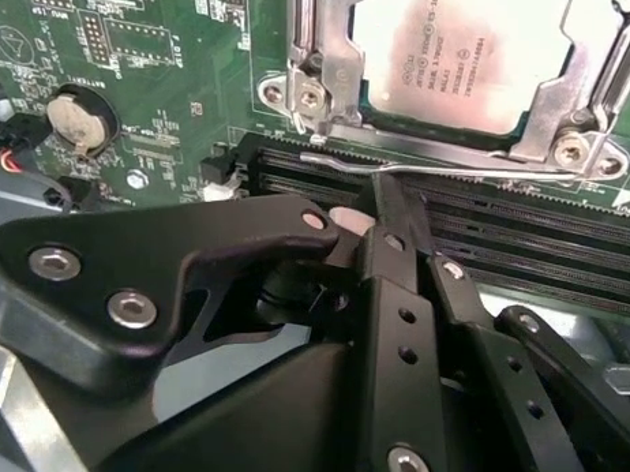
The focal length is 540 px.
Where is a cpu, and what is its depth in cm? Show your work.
Pixel: (471, 33)
Endpoints: (355, 15), (564, 53)
Apparent span = sqrt((564 - 355)^2 + (53 - 15)^2) = 212 px
Actual span ≈ 4.9 cm
Distance from the camera = focal length * actual span / apparent span = 540 * 4.9 / 212 = 12.5 cm
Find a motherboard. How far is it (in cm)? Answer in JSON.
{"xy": [83, 30], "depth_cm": 15.8}
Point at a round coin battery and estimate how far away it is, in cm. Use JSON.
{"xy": [79, 120], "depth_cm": 17.5}
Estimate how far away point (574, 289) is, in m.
0.179
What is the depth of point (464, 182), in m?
0.163
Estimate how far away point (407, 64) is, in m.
0.132
